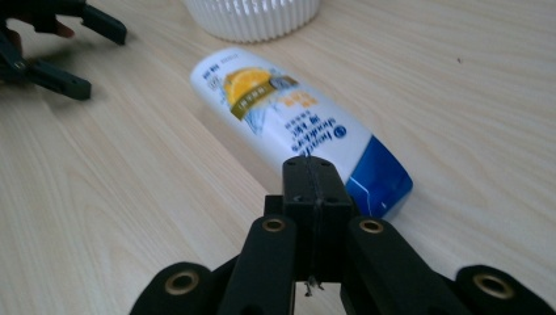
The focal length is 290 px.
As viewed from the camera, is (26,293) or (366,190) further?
(26,293)

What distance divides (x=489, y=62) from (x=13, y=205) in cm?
37.4

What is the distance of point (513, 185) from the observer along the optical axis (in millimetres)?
163

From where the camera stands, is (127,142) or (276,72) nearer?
(276,72)

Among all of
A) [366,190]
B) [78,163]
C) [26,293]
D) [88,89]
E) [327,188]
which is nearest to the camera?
[327,188]

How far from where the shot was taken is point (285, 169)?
0.310 ft

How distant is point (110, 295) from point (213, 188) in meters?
0.084

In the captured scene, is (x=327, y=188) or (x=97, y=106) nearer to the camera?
(x=327, y=188)

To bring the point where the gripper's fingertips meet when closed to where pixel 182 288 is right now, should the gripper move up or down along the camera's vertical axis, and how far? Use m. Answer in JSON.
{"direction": "down", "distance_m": 0.018}

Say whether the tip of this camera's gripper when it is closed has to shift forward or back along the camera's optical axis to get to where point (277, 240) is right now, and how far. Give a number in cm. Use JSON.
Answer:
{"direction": "back", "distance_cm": 4.8}

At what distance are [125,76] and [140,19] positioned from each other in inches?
4.09

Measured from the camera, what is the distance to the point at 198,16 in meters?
0.272

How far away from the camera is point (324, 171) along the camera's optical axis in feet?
0.305

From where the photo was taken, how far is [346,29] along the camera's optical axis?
0.264m

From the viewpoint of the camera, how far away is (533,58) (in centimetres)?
21.2

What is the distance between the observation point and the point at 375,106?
0.686 feet

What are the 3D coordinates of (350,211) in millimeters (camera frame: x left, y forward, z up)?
(-19, 75, -14)

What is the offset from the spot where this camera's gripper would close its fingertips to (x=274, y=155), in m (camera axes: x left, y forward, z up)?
(0.010, 0.055, 0.008)

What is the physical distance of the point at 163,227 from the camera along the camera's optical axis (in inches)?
7.14

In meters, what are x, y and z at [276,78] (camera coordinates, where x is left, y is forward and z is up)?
(0.001, 0.192, 0.053)

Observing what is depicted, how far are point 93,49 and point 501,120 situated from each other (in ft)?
1.276

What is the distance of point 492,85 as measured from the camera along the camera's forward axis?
0.669ft

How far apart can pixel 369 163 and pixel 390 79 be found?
0.108m

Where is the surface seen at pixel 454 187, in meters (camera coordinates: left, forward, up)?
(-0.105, 0.168, -0.018)

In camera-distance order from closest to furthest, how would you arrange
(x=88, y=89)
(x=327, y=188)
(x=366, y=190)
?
(x=327, y=188)
(x=366, y=190)
(x=88, y=89)

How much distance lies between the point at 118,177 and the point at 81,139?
63 mm

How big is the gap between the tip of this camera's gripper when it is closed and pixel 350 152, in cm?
4.9
